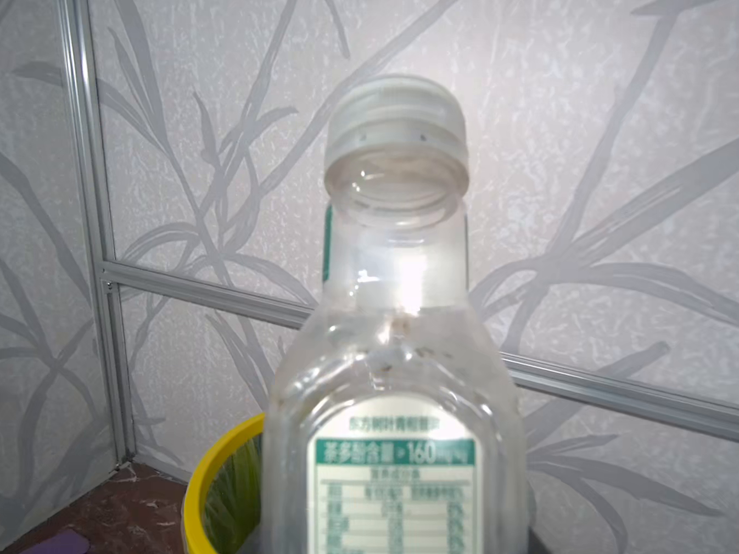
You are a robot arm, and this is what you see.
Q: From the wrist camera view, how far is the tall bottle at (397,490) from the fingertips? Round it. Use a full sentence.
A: The gap between the jaw tips and the tall bottle at (397,490) is about 0.04 m.
